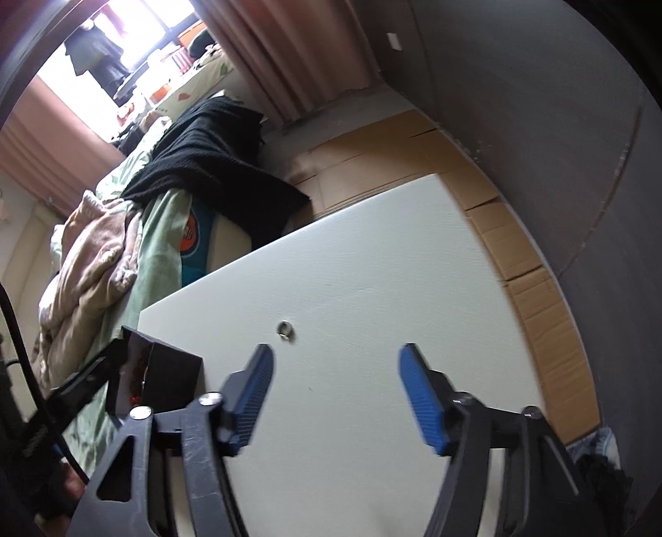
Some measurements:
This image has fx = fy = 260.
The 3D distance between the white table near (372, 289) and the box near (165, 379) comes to 19.5 cm.
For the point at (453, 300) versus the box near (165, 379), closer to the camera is the point at (453, 300).
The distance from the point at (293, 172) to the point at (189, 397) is 104.8 cm.
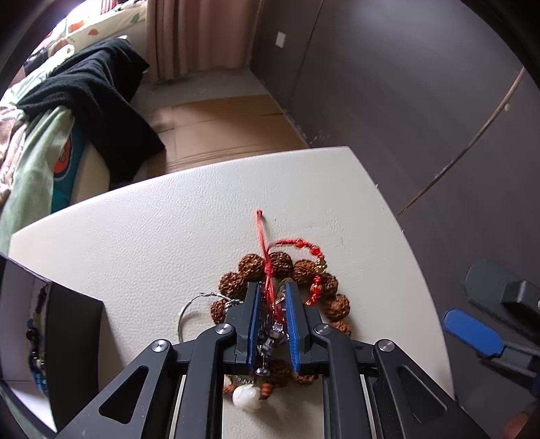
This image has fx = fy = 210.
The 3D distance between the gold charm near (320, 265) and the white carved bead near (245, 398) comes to 9.5 cm.
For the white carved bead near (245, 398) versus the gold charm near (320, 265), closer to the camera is the white carved bead.
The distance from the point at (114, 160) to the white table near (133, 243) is 59.5 cm.
